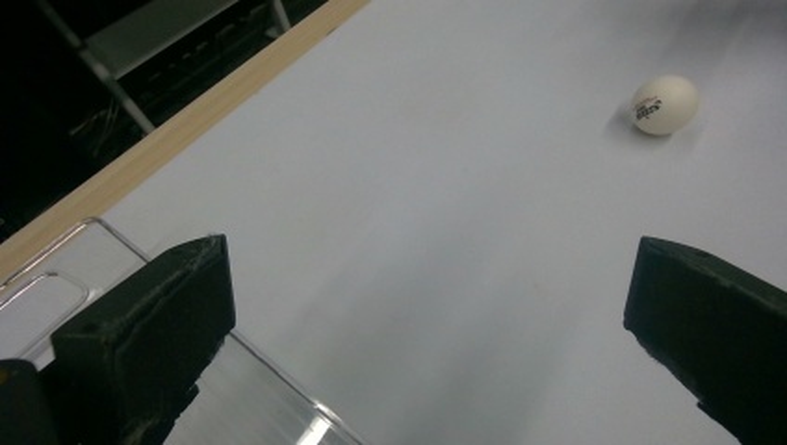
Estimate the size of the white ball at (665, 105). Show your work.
Real size ≈ 3.8 cm
Edges: (665, 76), (665, 134)
Apparent size = 134 - 76 = 58 px
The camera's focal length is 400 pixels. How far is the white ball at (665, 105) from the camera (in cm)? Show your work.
Distance from the camera = focal length * real size / apparent size = 400 * 3.8 / 58 = 26.2 cm
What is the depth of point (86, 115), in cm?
141.6
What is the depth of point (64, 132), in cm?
118.1
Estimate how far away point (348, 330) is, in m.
0.246
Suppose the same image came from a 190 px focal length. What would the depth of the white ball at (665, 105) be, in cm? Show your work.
Distance from the camera = focal length * real size / apparent size = 190 * 3.8 / 58 = 12.4 cm
